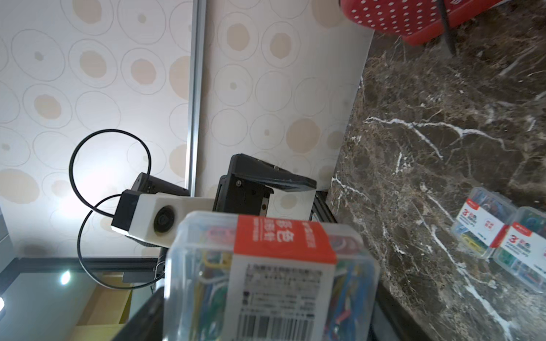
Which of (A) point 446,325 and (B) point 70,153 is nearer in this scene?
(A) point 446,325

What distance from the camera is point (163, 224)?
0.191m

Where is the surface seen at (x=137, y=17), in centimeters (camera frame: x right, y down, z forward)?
(-31.0, -32.6, 53.4)

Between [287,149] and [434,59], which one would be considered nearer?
[434,59]

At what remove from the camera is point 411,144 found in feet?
1.488

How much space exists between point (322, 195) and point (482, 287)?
50.9cm

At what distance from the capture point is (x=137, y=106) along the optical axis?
0.618 m

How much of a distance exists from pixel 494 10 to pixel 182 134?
66.0cm

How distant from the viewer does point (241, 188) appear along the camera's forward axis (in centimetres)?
24.5

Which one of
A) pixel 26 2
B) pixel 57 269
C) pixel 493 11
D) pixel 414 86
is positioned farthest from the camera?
pixel 57 269

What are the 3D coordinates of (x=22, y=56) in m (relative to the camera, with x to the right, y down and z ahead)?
(-0.568, -0.241, 0.527)

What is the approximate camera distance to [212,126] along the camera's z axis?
26.67 inches

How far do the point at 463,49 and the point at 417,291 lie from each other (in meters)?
0.368

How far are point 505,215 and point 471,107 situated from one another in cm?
14.7

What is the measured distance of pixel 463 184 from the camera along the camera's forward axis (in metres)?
0.357

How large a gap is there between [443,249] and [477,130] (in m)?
0.170

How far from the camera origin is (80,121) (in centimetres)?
61.0

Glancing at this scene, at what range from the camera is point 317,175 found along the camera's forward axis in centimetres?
81.4

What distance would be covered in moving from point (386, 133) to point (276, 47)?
336 millimetres

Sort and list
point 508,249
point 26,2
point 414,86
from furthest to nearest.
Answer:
1. point 26,2
2. point 414,86
3. point 508,249

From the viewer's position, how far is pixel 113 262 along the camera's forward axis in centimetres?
80.7

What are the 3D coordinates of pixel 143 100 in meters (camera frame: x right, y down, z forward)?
(-0.335, -0.170, 0.614)

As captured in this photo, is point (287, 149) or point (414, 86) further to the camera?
point (287, 149)
